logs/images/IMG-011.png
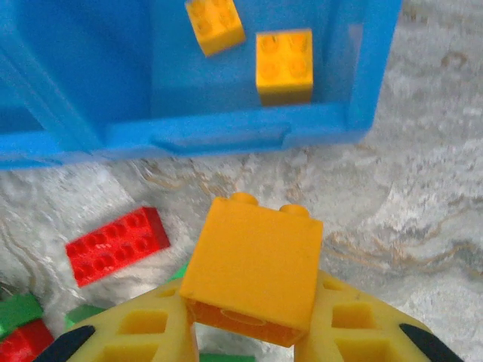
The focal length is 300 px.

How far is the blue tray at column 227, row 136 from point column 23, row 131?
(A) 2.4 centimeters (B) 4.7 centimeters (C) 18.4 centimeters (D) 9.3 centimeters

C

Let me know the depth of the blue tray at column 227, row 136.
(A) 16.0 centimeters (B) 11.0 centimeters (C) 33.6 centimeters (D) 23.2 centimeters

A

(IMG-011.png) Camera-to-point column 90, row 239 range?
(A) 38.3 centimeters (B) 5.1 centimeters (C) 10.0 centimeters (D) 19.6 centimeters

D

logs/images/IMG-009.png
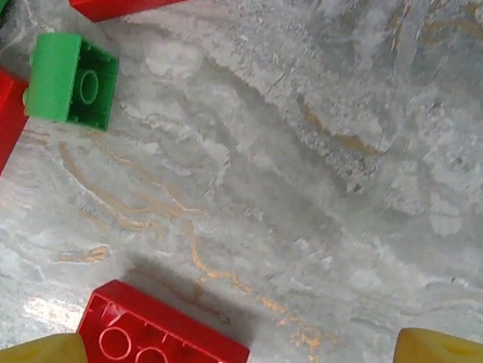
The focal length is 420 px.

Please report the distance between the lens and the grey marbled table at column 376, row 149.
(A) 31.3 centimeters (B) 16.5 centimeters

B

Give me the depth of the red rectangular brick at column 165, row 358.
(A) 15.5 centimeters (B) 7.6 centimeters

A

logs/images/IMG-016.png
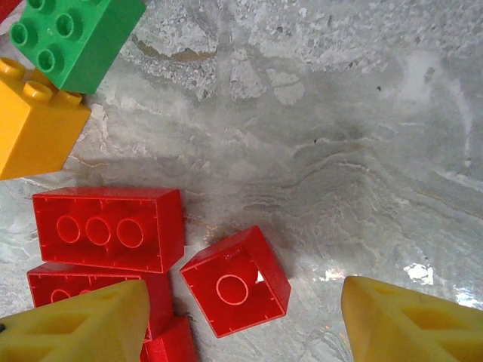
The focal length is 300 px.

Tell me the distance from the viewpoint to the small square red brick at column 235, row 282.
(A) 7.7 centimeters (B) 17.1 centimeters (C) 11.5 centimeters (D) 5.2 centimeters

C

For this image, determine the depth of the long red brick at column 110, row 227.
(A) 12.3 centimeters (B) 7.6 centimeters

A

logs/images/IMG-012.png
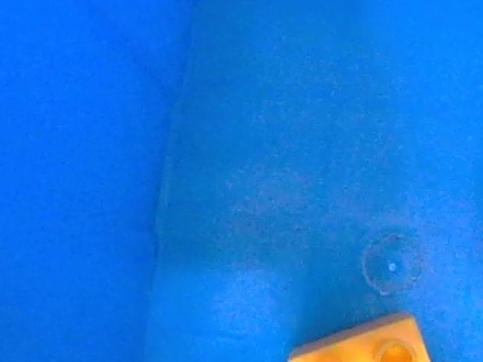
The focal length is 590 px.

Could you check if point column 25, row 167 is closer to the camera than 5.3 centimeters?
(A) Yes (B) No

B

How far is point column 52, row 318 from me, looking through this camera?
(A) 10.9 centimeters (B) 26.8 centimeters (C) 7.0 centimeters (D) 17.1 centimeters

A

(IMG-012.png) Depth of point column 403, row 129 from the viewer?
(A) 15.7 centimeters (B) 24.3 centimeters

A

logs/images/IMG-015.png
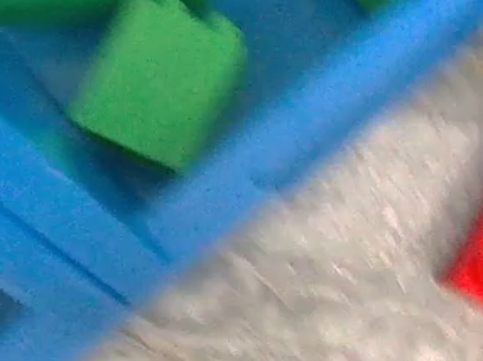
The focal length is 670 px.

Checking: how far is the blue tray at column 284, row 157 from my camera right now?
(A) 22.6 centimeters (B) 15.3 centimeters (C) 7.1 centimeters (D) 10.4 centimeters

B

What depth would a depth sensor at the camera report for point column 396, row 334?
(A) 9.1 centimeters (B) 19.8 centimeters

B

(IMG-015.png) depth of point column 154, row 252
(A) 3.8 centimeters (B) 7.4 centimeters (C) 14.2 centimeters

C

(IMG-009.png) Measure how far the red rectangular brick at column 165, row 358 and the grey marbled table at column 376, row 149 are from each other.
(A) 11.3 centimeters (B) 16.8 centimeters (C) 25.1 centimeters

A

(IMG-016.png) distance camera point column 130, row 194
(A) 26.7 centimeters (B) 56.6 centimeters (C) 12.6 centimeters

C

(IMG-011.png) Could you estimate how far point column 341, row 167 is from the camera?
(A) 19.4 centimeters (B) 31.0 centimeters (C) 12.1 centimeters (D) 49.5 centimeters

A

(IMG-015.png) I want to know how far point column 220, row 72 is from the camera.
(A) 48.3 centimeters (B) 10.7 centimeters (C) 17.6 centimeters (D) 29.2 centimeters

C

